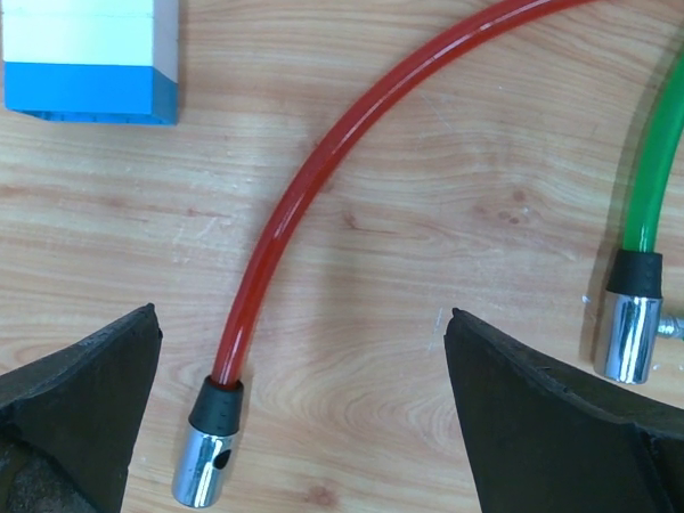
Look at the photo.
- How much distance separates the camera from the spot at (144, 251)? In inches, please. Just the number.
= 9.2
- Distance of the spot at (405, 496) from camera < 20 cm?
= No
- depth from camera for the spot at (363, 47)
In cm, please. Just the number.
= 22.4
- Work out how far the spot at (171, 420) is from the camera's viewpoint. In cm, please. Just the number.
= 24.3
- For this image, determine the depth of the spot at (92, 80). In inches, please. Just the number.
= 7.6
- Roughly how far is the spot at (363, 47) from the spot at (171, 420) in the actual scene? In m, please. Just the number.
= 0.203
